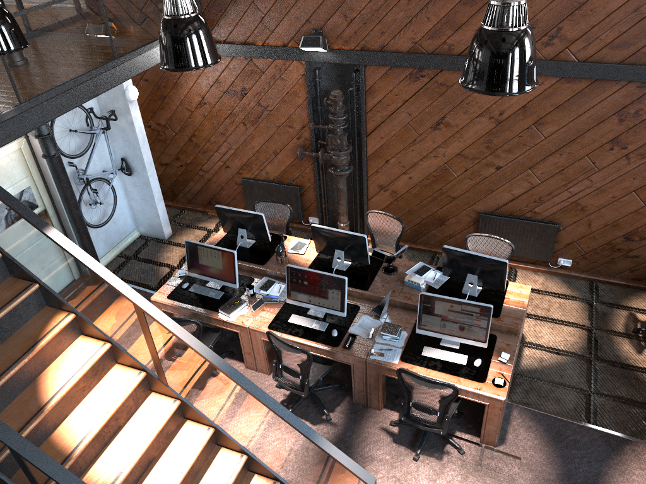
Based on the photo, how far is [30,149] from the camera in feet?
23.3

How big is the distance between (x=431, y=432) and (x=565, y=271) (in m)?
3.25

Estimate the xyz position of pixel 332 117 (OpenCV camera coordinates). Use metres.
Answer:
(0.12, -1.66, 7.45)

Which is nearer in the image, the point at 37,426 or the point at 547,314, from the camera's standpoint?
the point at 37,426

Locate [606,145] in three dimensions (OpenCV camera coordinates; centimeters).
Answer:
(331, -112, 652)

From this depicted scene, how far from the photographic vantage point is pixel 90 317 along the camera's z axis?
4174 mm

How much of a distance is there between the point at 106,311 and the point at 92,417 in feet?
2.45

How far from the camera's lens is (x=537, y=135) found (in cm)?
676

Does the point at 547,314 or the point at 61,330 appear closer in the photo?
the point at 61,330

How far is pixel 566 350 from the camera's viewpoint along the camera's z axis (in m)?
6.55

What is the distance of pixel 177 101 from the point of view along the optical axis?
337 inches

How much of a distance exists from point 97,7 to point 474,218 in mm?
5292

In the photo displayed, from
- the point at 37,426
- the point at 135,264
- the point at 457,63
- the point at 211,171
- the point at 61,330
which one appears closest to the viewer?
the point at 37,426

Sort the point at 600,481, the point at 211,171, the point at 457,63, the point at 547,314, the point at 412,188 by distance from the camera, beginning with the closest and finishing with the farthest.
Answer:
the point at 600,481 → the point at 457,63 → the point at 547,314 → the point at 412,188 → the point at 211,171

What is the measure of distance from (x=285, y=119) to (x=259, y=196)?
1.45 meters

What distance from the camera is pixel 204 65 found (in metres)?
3.91

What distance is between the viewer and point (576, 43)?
605 cm

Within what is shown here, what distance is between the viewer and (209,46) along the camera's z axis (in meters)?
3.91

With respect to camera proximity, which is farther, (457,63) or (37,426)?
(457,63)

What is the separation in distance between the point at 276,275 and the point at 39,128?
3324 mm

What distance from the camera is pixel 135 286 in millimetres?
8046

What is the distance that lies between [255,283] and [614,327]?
4.39 metres

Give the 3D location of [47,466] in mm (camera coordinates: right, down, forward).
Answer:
(-1466, 1197, 2978)
